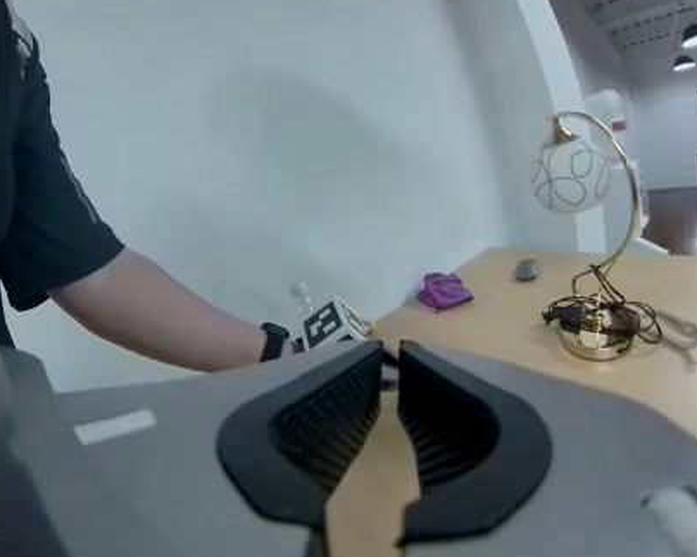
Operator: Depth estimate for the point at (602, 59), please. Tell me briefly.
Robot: In this image, the depth of the point at (602, 59) is roughly 1664 millimeters.
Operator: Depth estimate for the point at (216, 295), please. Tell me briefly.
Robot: In this image, the depth of the point at (216, 295) is roughly 568 millimeters.
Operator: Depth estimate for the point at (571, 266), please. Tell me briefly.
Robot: In this image, the depth of the point at (571, 266) is roughly 564 millimeters.
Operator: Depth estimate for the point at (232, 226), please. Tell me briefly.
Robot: In this image, the depth of the point at (232, 226) is roughly 554 millimeters.
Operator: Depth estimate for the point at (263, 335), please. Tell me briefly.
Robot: In this image, the depth of the point at (263, 335) is roughly 330 millimeters.
